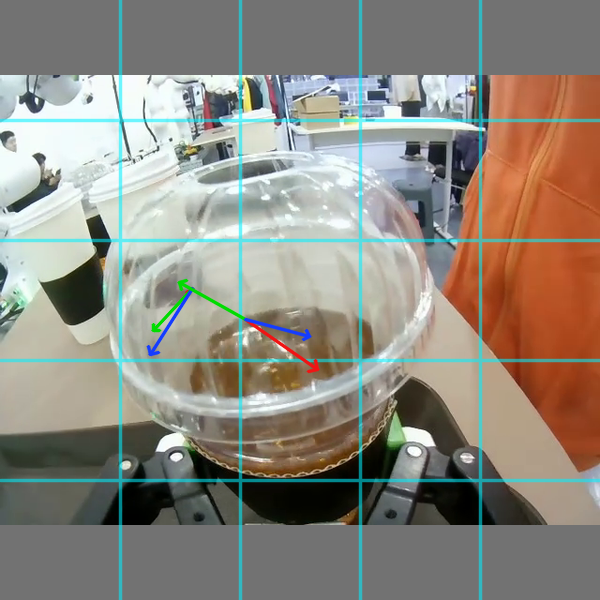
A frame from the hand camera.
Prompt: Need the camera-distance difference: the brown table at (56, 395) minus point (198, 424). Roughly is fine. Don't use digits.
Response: Eight inches.

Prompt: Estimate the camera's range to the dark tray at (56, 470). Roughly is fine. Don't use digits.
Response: Eight inches.

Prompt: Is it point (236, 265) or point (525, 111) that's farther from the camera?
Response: Point (525, 111).

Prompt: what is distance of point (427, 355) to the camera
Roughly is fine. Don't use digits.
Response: Eleven inches.

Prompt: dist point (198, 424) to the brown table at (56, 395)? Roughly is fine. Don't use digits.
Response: Twelve inches.

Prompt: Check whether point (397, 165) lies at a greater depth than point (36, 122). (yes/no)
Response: Yes.

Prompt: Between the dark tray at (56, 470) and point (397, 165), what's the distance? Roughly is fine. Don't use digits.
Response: One hundred ninety-five inches.

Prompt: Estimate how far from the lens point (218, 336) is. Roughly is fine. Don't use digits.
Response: Three inches.

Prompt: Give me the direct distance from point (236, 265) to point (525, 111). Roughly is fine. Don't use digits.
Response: Twelve inches.

